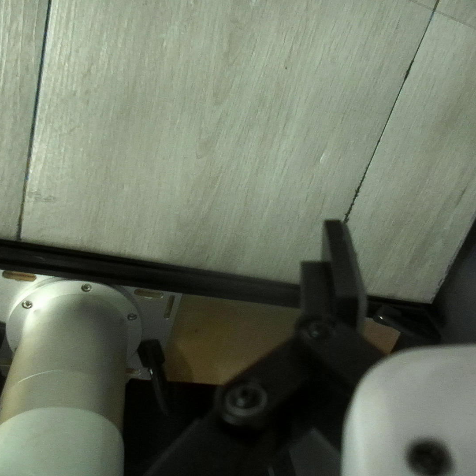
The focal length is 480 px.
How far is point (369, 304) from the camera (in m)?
0.553
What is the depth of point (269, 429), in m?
0.097
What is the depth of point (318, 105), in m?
0.436
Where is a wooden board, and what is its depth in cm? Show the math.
Pixel: (215, 101)
Edge pixels: (39, 99), (375, 144)
Apparent span = sqrt((375 - 39)**2 + (144 - 99)**2) = 339 px
True span ~ 29.8 cm
Distance = focal length * true span / apparent span = 480 * 29.8 / 339 = 42.2 cm
